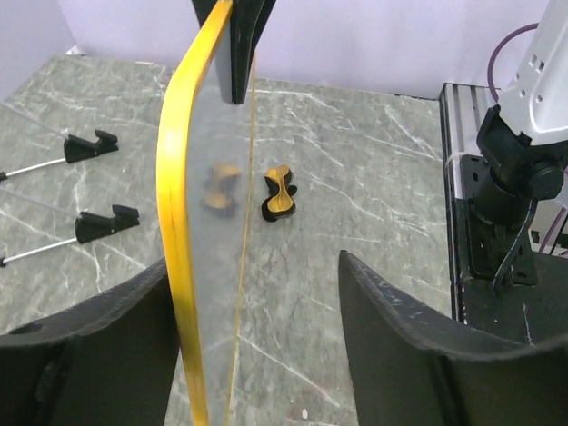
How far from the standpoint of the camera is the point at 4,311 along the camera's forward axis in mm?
407

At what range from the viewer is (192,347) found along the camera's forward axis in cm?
11.3

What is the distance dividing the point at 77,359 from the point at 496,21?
0.716 m

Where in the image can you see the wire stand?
(104,223)

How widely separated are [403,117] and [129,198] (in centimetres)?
42.8

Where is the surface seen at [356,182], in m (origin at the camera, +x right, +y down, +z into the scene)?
(0.098, -0.042, 0.531)

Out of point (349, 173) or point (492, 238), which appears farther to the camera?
point (349, 173)

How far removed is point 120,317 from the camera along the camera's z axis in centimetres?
8.2

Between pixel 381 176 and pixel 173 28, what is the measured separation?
473 mm

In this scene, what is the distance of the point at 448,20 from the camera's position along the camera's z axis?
23.77 inches

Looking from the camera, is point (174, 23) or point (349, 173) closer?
point (349, 173)

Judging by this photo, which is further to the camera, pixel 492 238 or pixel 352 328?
pixel 492 238

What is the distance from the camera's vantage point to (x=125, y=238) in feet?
1.536

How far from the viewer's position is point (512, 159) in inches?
15.01

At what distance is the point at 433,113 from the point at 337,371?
44.6 cm

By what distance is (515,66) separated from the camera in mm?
642

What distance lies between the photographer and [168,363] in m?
0.115

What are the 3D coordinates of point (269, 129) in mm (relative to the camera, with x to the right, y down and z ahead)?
(-22, -128, 600)
